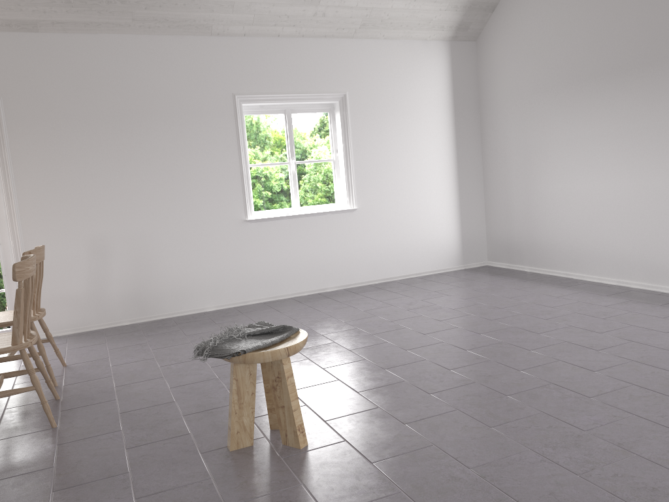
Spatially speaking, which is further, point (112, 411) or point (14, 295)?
point (14, 295)

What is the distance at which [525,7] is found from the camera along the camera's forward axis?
596 cm

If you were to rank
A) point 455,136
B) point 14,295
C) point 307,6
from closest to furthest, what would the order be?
point 14,295 < point 307,6 < point 455,136

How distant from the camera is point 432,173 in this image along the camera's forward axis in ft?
21.8

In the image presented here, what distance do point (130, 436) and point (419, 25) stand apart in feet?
16.8

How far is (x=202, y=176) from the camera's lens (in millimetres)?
5609

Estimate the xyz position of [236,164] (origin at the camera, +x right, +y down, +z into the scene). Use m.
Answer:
(-0.97, -0.86, 5.73)

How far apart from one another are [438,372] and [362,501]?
1.41m

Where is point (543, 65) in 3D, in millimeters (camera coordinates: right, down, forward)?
(2106, -1869, 5845)

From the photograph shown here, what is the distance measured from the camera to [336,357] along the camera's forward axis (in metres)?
3.87

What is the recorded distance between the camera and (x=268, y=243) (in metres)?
5.92

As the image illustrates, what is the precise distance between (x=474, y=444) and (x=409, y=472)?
363mm

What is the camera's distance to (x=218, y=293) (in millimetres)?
5757

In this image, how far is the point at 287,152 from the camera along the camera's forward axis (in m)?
6.13

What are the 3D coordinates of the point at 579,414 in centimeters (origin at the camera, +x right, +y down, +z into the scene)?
(114, 76, 269)

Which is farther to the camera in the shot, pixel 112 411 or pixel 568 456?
pixel 112 411

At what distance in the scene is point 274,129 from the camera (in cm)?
607

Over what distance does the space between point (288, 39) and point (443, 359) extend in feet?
12.3

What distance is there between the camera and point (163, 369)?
3.92 metres

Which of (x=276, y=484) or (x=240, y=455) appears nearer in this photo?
(x=276, y=484)

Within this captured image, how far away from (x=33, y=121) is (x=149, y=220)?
4.19ft

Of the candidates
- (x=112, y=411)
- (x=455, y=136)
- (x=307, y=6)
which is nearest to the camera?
(x=112, y=411)

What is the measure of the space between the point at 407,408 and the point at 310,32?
168 inches
